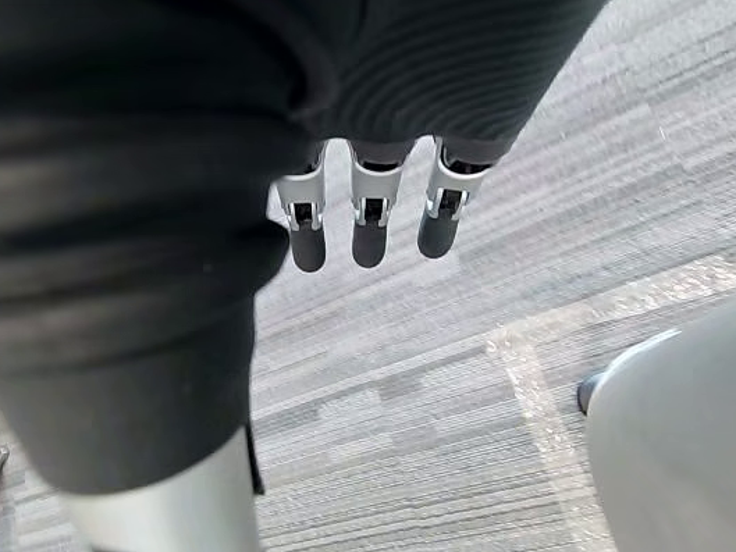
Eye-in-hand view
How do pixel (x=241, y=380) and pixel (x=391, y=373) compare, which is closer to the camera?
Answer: Pixel (x=241, y=380).
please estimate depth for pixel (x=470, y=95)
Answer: About 0.076 meters.
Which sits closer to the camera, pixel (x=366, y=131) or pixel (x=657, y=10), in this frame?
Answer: Pixel (x=366, y=131).
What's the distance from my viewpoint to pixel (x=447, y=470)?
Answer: About 0.583 meters.
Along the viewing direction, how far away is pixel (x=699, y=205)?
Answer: About 0.507 meters.
